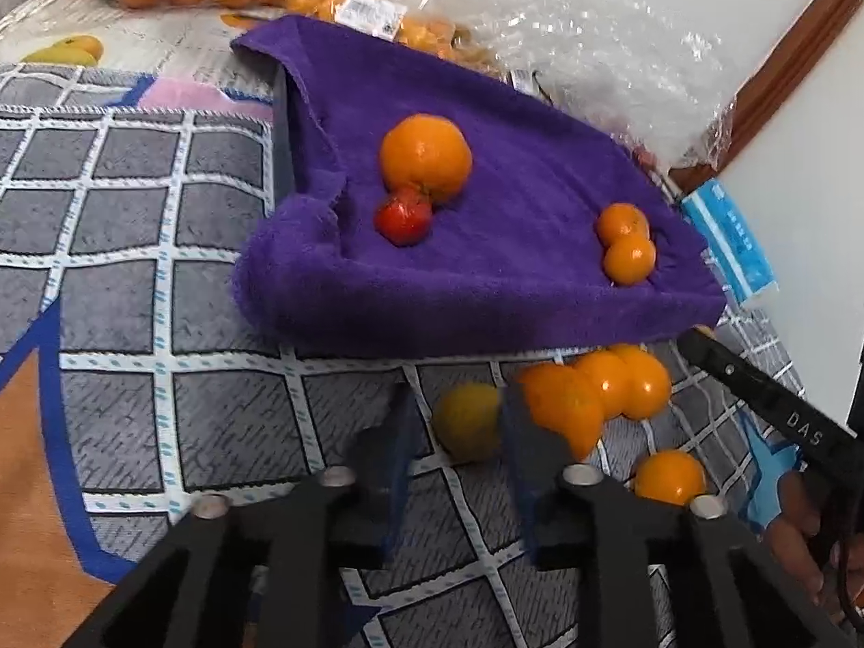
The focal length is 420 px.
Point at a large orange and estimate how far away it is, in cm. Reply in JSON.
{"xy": [424, 152], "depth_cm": 17.6}
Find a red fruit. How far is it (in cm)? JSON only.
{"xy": [401, 220], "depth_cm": 16.9}
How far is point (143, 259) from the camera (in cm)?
11.0
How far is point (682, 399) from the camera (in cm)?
23.5
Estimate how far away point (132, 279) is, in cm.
10.4
